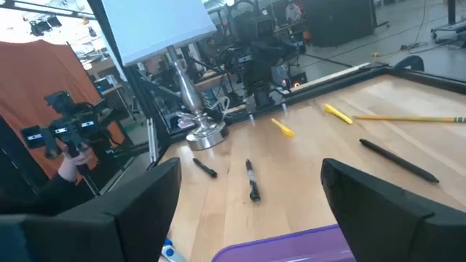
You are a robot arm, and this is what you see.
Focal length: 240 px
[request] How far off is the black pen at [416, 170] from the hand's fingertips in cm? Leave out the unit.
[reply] 30.1
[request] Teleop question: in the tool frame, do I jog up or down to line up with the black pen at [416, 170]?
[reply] down
